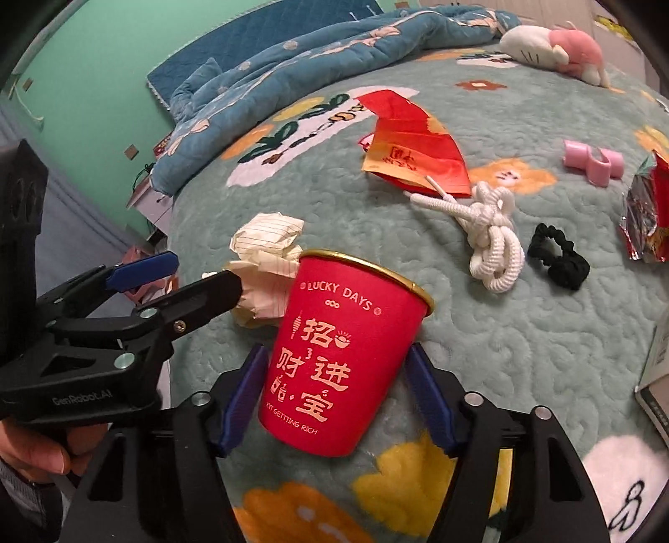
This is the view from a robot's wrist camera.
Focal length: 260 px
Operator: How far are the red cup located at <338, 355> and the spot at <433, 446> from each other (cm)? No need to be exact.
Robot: 7 cm
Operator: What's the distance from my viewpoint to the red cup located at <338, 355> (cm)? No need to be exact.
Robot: 9 cm
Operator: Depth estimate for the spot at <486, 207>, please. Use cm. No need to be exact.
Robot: 12 cm
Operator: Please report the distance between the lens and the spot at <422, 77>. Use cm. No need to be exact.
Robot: 36 cm
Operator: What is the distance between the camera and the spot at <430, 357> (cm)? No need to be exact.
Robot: 13 cm
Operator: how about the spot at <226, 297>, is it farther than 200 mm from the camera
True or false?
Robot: false
